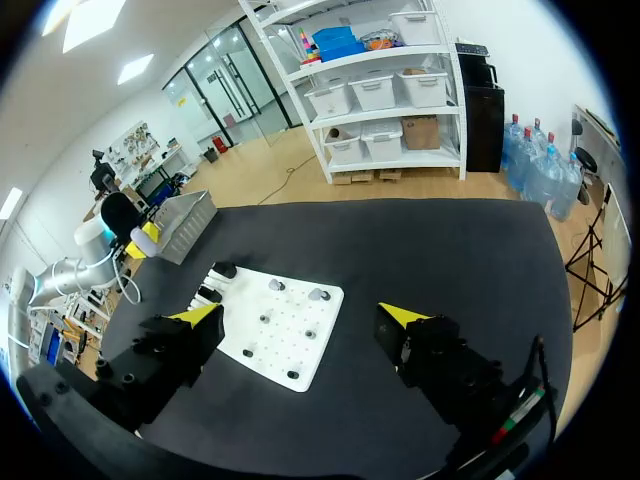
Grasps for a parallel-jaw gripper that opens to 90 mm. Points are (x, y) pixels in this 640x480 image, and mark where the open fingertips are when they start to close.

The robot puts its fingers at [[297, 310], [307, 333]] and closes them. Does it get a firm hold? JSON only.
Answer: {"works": false, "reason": "misses"}

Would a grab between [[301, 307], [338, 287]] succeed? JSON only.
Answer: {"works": true}

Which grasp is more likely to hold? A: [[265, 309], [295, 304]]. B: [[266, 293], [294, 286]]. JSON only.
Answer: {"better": "B", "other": "misses"}

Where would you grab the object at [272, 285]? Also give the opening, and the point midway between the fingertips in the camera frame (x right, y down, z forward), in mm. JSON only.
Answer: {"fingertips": [[269, 292], [290, 285]], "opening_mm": 37, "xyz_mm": [-42, 88, 323]}

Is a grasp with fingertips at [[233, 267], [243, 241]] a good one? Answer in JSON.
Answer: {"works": false, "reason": "finger_hits_object"}

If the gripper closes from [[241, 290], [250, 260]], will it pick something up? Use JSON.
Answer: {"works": false, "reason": "misses"}

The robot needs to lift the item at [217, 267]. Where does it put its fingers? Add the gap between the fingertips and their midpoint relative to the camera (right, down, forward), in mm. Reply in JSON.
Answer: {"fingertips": [[221, 289], [234, 257]], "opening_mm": 75, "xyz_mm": [-155, 80, 394]}

